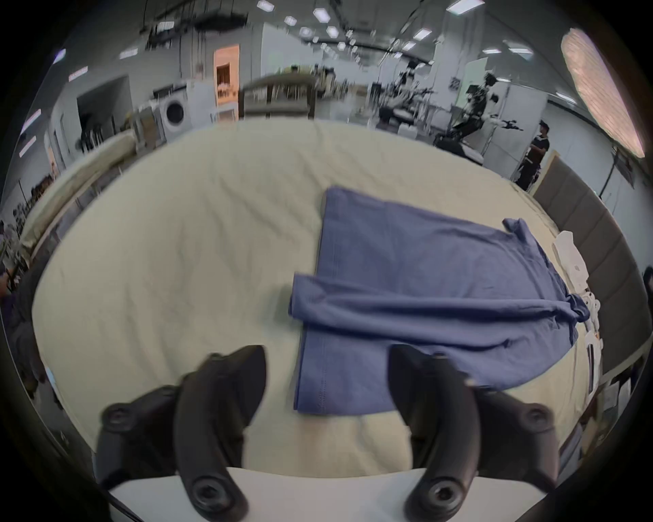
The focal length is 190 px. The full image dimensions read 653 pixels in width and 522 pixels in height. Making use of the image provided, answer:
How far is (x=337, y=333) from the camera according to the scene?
171mm

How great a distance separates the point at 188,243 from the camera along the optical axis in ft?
0.71

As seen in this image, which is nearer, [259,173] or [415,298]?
[415,298]

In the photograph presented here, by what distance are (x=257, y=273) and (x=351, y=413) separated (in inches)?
6.54

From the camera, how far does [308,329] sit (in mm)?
171

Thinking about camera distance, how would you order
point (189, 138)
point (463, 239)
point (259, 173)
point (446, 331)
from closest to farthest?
point (446, 331), point (463, 239), point (259, 173), point (189, 138)

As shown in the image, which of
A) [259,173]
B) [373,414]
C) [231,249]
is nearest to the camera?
[373,414]

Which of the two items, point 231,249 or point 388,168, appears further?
point 388,168

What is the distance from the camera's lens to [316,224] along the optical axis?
0.26 metres

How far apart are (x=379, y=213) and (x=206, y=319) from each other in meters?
0.27

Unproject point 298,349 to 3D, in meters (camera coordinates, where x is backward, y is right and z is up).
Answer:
(-0.159, -0.025, -0.079)

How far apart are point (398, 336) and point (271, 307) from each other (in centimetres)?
12.7

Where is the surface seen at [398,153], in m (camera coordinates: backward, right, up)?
(-0.513, 0.221, 0.334)

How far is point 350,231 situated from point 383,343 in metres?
0.15

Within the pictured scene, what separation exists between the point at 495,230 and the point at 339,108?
5273 millimetres

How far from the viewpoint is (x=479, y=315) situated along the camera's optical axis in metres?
0.18

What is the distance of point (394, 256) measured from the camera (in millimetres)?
236

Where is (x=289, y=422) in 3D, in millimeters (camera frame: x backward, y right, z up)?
(-118, -30, -130)

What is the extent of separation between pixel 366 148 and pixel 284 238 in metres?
0.44

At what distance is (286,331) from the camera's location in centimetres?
16.8

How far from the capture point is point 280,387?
136 millimetres

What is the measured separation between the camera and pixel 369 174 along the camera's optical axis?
1.240ft

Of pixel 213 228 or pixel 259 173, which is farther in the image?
pixel 259 173
